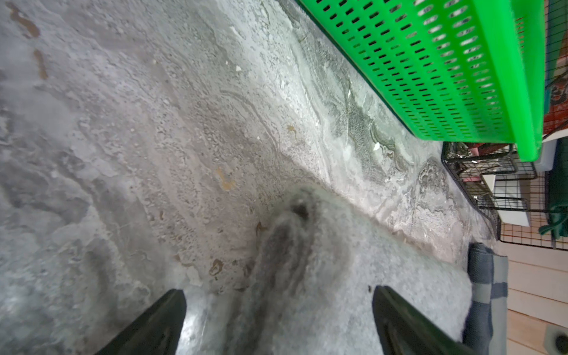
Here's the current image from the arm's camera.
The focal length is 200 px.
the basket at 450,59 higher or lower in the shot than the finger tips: Higher
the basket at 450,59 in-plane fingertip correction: Right: 112 millimeters and up: 95 millimeters
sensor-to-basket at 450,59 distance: 130 millimeters
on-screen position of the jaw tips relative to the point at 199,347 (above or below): Above
